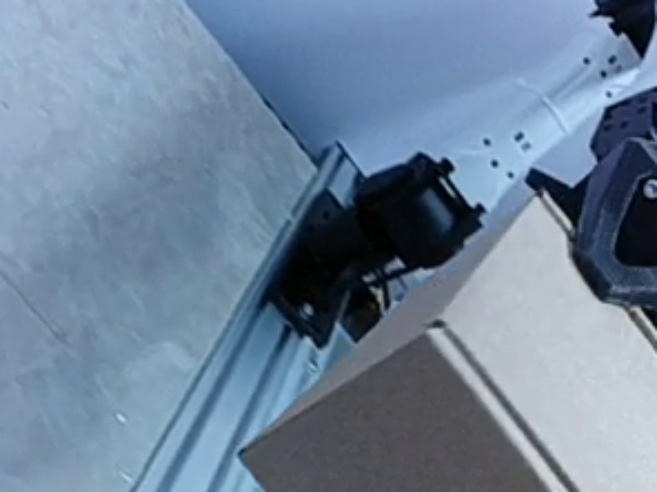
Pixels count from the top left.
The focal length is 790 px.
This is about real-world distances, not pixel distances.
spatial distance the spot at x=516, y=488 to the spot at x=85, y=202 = 41 cm.
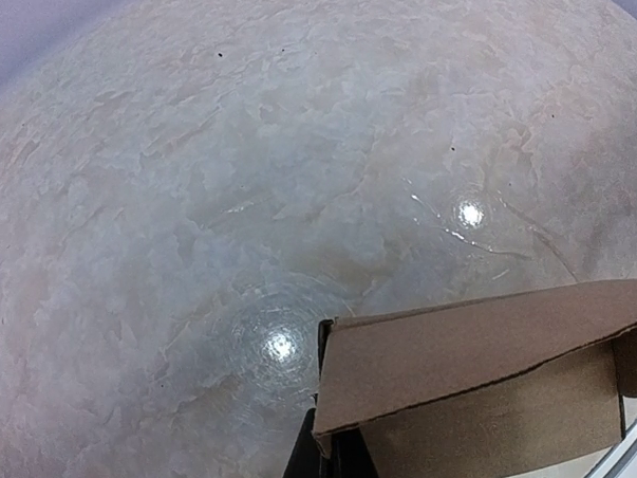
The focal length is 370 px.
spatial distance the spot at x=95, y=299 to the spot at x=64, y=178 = 14 cm.
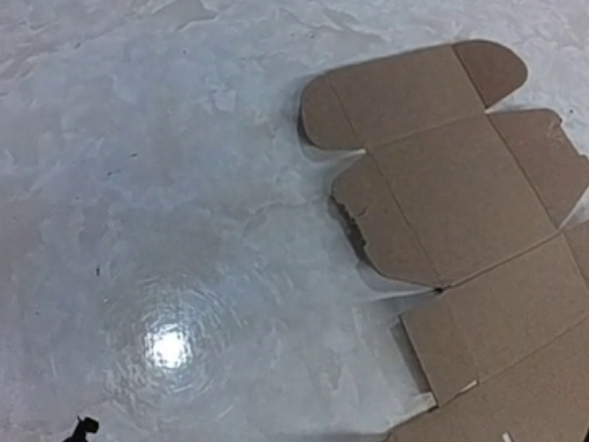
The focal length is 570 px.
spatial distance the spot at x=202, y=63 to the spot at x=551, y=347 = 29 cm.
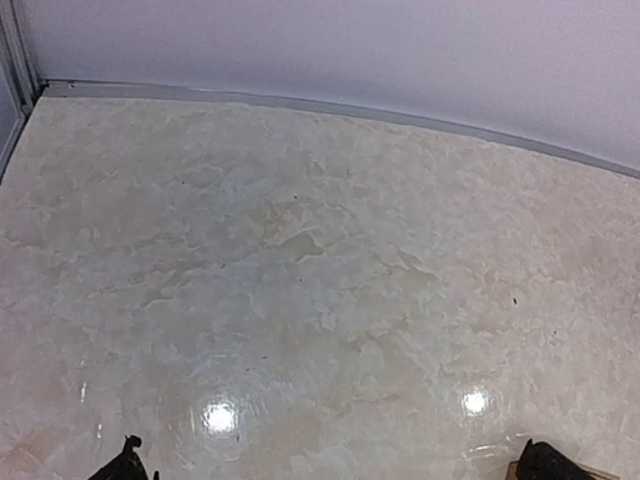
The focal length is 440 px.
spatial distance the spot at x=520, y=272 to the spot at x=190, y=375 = 38 cm.
